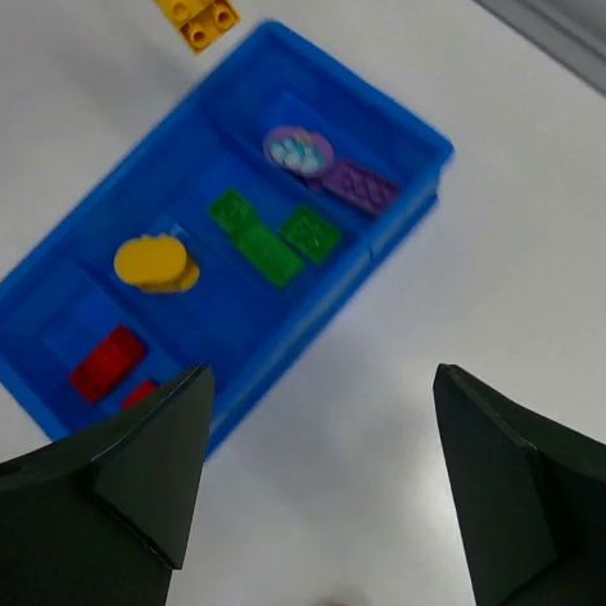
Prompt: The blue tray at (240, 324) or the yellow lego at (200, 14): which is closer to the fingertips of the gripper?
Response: The yellow lego.

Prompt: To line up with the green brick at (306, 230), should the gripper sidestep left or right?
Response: Left.

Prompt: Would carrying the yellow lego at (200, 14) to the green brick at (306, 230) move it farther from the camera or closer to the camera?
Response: Farther.

